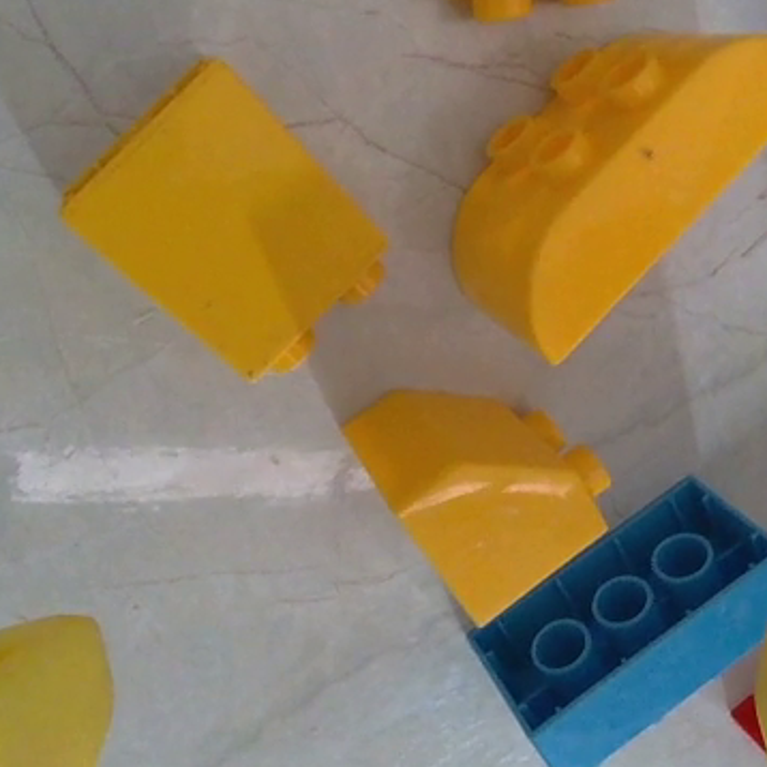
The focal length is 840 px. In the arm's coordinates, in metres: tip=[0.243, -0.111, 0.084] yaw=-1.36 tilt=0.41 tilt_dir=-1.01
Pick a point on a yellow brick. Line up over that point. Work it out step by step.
Yellow brick: at (208, 204)
Where the gripper would land: (288, 425)
Offset right in the image ≈ -0.013 m
Offset up in the image ≈ 0.044 m
Image right, in the arm's axes = (cos(yaw), sin(yaw)) = (cos(-1.36), sin(-1.36)) = (0.209, -0.978)
Image up, in the arm's axes = (-sin(yaw), cos(yaw)) = (0.978, 0.209)
Move = offset right · image right + offset up · image up = -0.013 · (0.209, -0.978) + 0.044 · (0.978, 0.209) = (0.040, 0.022) m
Goal = tip + move = (0.243, -0.111) + (0.040, 0.022) = (0.283, -0.089) m
Distance to move = √(0.040² + 0.022²) = 0.046 m
Lined up before moving (within 0.02 m)? 0.046 ≥ 0.02, so no
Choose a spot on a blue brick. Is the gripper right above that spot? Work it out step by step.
Blue brick: at (660, 605)
Where the gripper would land: (288, 425)
Offset right in the image ≈ 0.072 m
Offset up in the image ≈ -0.045 m
Image right, in the arm's axes = (cos(yaw), sin(yaw)) = (cos(-1.36), sin(-1.36)) = (0.209, -0.978)
Image up, in the arm's axes = (-sin(yaw), cos(yaw)) = (0.978, 0.209)
Move = offset right · image right + offset up · image up = 0.072 · (0.209, -0.978) + (-0.045) · (0.978, 0.209) = (-0.029, -0.080) m
Goal = tip + move = (0.243, -0.111) + (-0.029, -0.080) = (0.214, -0.191) m
Distance to move = √((-0.029)² + (-0.080)²) = 0.085 m
Lined up (within 0.02 m)? 0.085 ≥ 0.02, so no
